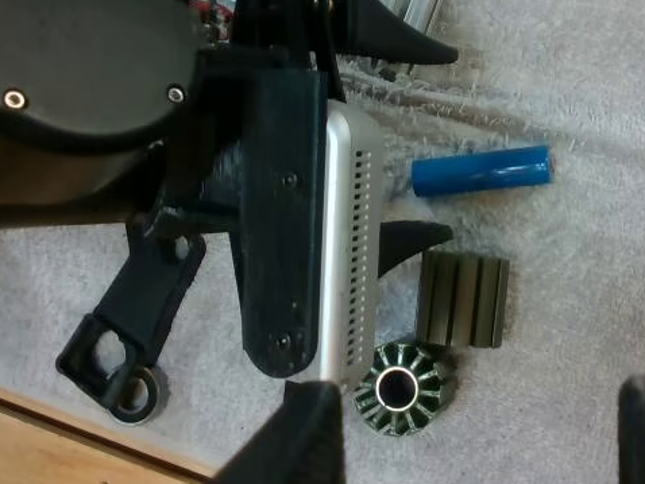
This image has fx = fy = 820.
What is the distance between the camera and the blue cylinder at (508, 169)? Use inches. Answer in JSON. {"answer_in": 14.8}
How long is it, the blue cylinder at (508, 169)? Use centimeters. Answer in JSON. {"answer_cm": 6.4}
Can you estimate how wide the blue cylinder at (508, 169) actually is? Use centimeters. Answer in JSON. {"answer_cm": 1.6}
